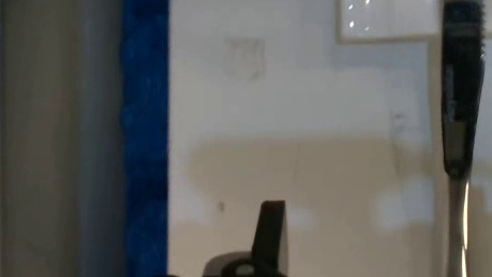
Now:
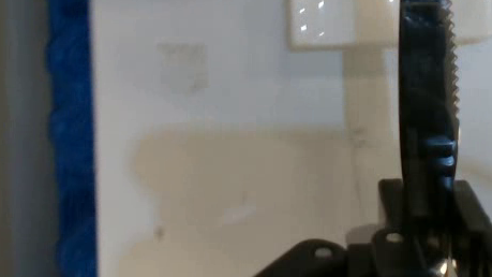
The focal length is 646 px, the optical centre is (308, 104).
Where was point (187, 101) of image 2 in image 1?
[249, 87]
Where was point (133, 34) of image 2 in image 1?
[204, 29]
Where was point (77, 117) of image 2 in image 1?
[145, 109]
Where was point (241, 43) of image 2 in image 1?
[297, 36]
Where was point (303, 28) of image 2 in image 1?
[351, 24]
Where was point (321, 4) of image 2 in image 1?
[367, 2]
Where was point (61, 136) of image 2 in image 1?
[131, 126]
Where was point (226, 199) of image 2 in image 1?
[282, 173]
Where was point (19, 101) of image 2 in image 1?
[91, 96]
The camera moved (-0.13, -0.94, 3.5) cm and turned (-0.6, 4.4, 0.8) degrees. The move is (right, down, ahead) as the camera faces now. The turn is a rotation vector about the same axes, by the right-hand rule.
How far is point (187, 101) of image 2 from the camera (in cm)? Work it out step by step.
Match in image 1: (249, 87)
Lens distortion: small
Without the rotation = (249, 87) rotated by (0.6, -4.4, -0.8) degrees = (198, 81)
Shift in y = 81 - 101 = -20 px
Pixels from centre = 81 - 104 = -23 px
Depth = (focal length * move down - pixels from centre * move ahead) / shift = (646 * (-0.94) - (-23) * 3.5) / (-20) = (-607.24 - (-80.5)) / (-20) = -526.74 / (-20) = 26.3 cm
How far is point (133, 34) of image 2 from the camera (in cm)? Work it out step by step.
Match in image 1: (204, 29)
Lens distortion: small
Without the rotation = (204, 29) rotated by (0.6, -4.4, -0.8) degrees = (151, 23)
Shift in x = 151 - 133 = 18 px
Pixels from centre = 151 - 308 = -157 px
Depth = (focal length * move right - pixels from centre * move ahead) / shift = (646 * (-0.13) - (-157) * 3.5) / 18 = (-83.98 - (-549.5)) / 18 = 465.52 / 18 = 25.9 cm
